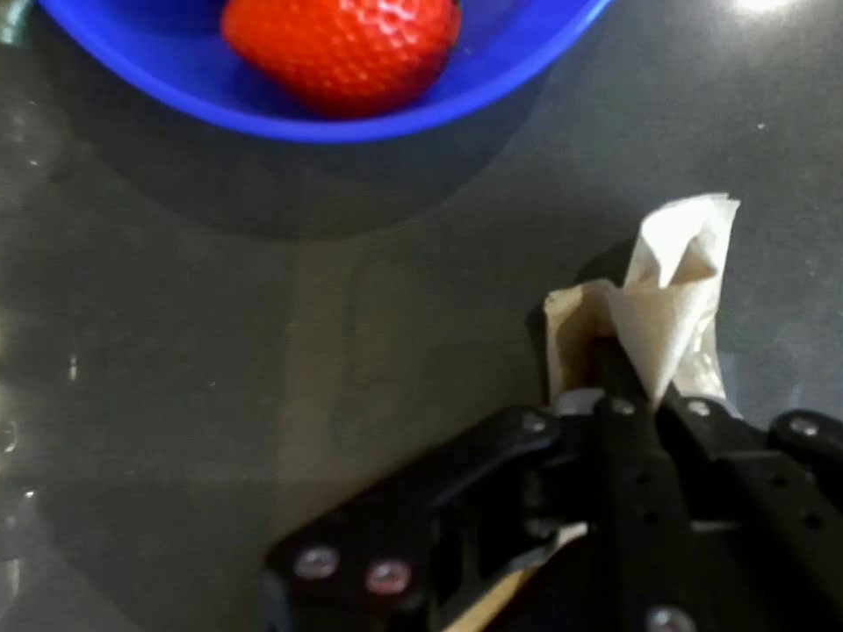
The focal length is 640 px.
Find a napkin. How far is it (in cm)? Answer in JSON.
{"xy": [673, 299], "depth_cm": 13.6}
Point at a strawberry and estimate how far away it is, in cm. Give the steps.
Location: (343, 53)
Endpoints: (244, 60), (447, 60)
Size in pixels = 447 - 244 = 203 px
Physical size: about 4.1 cm
Depth = focal length * physical size / size in pixels = 640 * 4.1 / 203 = 12.9 cm
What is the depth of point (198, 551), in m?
0.180
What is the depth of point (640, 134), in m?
0.169
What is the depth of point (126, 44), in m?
0.132
